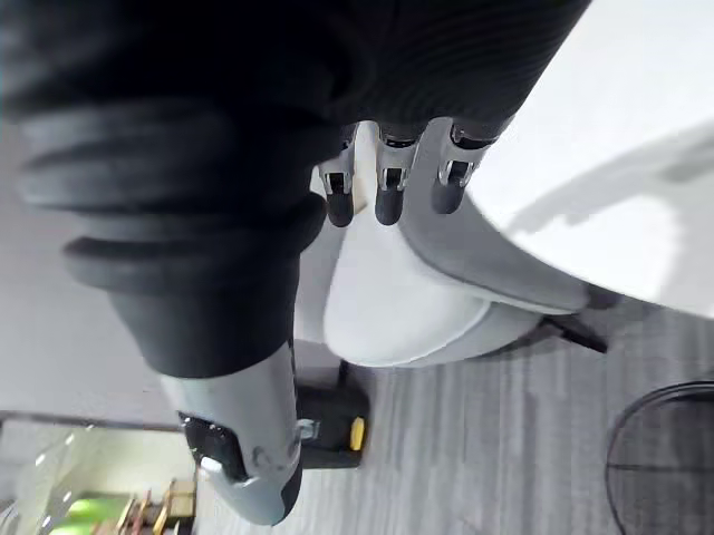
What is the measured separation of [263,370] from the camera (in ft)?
0.20

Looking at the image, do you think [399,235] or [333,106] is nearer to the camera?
[333,106]

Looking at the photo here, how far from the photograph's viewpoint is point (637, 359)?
2.108 ft

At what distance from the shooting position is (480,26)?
64 mm

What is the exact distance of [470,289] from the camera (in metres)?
0.52

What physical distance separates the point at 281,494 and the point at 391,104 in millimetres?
93

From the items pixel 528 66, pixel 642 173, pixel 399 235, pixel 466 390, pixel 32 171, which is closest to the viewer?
pixel 32 171

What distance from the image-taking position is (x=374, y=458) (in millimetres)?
1359

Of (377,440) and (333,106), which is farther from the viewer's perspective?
(377,440)

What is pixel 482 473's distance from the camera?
88.9cm

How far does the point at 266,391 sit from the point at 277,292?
2.0cm

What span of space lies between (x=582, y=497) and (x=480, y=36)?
89.0 cm

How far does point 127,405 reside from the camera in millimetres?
1403

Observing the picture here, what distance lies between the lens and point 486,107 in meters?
0.09

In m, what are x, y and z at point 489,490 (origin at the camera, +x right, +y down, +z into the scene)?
(0.363, 0.544, 0.860)

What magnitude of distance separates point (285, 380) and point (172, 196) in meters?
0.04

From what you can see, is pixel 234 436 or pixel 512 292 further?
pixel 512 292

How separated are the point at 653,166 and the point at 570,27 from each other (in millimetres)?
118

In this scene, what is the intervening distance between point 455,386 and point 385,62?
43.39 inches

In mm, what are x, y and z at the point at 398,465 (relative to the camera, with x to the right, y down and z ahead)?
(183, 668, 1204)

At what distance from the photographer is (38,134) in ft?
0.15

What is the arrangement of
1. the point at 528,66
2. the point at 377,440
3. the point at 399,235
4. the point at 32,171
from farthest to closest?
the point at 377,440, the point at 399,235, the point at 528,66, the point at 32,171

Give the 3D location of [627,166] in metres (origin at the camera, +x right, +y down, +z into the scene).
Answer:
(0.133, -0.053, 0.159)
